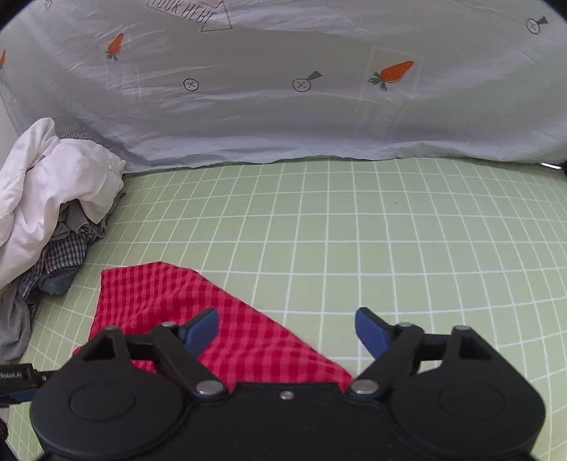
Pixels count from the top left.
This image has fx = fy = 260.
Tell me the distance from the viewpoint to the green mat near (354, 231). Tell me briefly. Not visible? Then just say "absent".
327 mm from the camera.

